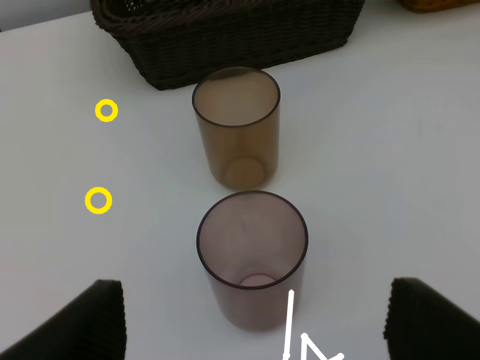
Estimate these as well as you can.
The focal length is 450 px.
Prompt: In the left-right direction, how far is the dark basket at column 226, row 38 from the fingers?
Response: Left by 0.8 inches

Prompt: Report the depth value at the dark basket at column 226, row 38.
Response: 18.3 inches

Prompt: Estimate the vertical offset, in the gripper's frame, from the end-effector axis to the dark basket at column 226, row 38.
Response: Up by 1.1 inches

